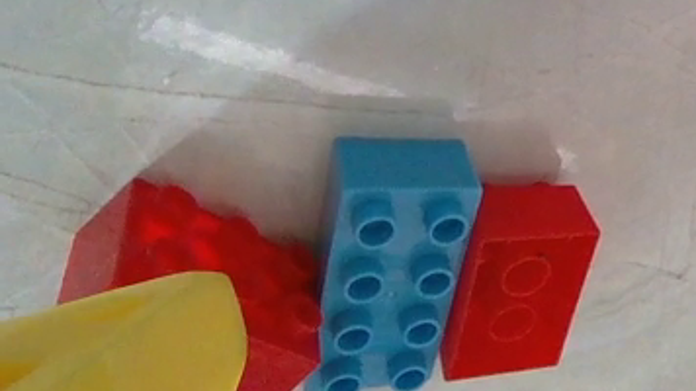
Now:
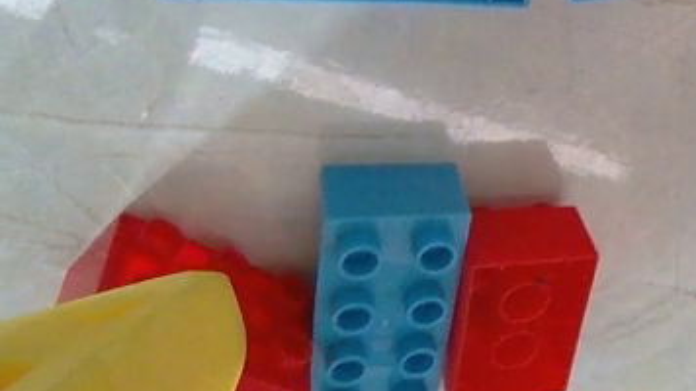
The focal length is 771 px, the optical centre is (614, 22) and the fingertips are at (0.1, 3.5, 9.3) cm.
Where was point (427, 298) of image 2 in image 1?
[436, 269]
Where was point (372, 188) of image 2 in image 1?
[387, 160]
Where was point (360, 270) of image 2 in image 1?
[375, 240]
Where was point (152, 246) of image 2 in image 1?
[166, 212]
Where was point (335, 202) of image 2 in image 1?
[351, 172]
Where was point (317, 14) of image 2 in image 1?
out of view
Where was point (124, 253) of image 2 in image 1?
[136, 218]
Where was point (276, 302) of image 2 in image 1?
[285, 271]
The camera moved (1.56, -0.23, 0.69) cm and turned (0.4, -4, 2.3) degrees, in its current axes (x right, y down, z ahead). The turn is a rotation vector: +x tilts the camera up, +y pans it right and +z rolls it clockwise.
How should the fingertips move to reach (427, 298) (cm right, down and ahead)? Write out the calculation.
Match in image 1: (436, 269)
Lens distortion: small
Corrected for the turn = (436, 269) rotated by (-0.4, 4, -2.3) degrees = (502, 277)
Parallax in x = 502 - 427 = 75 px
Pixels from centre = 502 - 614 = -112 px
Depth = (focal length × move right - pixels from centre × move ahead) / parallax = (771 × 1.56 - (-112) × 0.69) / 75 = (1202.76 - (-77.28)) / 75 = 1280.04 / 75 = 17.1 cm
Right of the camera = (x - centre x) × depth / focal length = (427 - 614) × 17.1 / 771 = -4.1 cm
Down from the camera = (y - centre y) × depth / focal length = (298 - 22) × 17.1 / 771 = 6.1 cm
From the fingertips = (right, down, depth) - fingertips = (-4.1, 6.1, 17.1) - (0.1, 3.5, 9.3) = (-4.2, 2.6, 7.8) cm
Between the fingers? no
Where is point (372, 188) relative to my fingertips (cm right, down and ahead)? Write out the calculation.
Match in image 1: (387, 160)
Lens distortion: small
Corrected for the turn = (387, 160) rotated by (-0.4, 4, -2.3) degrees = (450, 171)
Parallax in x = 450 - 372 = 78 px
Pixels from centre = 450 - 614 = -164 px
Depth = (focal length × move right - pixels from centre × move ahead) / parallax = (771 × 1.56 - (-164) × 0.69) / 78 = (1202.76 - (-113.16)) / 78 = 1315.92 / 78 = 16.9 cm
Right of the camera = (x - centre x) × depth / focal length = (372 - 614) × 16.9 / 771 = -5.3 cm
Down from the camera = (y - centre y) × depth / focal length = (188 - 22) × 16.9 / 771 = 3.6 cm
From the fingertips = (right, down, depth) - fingertips = (-5.3, 3.6, 16.9) - (0.1, 3.5, 9.3) = (-5.4, 0.1, 7.6) cm
Between the fingers? no
